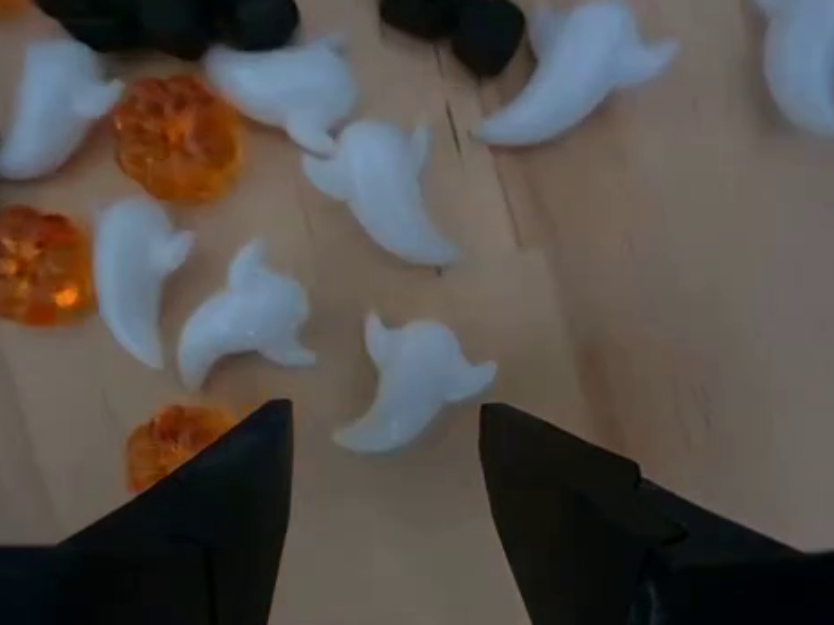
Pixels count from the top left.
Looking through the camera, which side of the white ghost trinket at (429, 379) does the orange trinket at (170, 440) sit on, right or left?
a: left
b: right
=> a
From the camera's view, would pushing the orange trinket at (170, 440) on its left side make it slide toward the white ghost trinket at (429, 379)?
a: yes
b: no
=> a
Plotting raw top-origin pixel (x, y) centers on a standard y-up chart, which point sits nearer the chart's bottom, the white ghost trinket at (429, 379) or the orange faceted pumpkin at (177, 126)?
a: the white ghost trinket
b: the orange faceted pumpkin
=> b
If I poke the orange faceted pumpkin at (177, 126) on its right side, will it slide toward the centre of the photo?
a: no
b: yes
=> a
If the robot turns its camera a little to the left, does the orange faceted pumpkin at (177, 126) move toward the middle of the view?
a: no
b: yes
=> b
